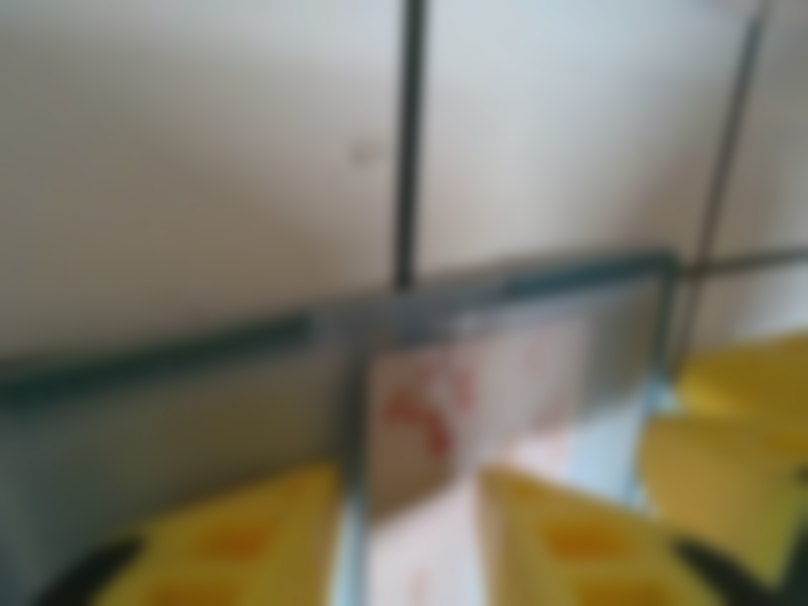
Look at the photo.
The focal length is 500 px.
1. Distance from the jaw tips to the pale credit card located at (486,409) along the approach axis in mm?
Roughly 20mm
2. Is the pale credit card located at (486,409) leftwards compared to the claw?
No
